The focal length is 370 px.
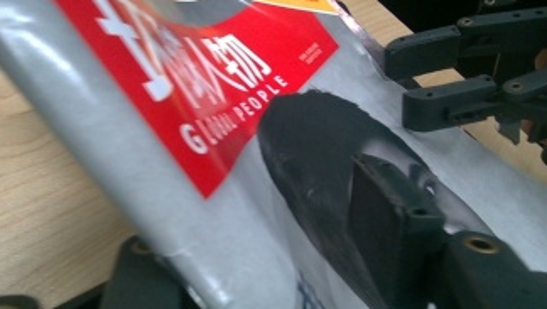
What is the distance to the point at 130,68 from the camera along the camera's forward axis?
65mm

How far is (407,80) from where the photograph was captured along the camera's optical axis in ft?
0.757

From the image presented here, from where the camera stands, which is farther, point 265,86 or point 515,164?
point 515,164

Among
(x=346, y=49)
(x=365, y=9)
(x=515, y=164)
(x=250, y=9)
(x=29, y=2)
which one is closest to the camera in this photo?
(x=29, y=2)

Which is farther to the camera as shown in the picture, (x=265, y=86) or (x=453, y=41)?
(x=453, y=41)

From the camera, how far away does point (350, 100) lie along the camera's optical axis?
196mm

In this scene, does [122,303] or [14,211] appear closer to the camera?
[122,303]

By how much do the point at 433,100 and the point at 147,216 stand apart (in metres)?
0.156

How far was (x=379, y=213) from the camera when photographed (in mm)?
85

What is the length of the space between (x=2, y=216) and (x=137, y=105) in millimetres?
100

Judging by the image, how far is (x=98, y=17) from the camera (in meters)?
0.062

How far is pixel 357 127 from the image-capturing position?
0.608 ft

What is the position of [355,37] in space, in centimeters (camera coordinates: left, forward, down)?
(-4.9, 22.5, -7.0)

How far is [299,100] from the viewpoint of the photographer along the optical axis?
17.6 centimetres

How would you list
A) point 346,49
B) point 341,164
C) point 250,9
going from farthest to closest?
point 346,49, point 250,9, point 341,164

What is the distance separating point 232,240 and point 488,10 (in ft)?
0.725

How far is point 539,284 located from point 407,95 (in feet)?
0.434

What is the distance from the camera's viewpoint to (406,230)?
75mm

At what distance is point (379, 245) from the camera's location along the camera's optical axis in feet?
0.282

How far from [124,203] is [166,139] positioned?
14 mm

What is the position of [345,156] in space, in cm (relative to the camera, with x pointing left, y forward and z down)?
(-3.3, 17.0, 0.1)

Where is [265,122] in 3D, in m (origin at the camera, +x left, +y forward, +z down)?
(0.003, 0.158, -0.014)
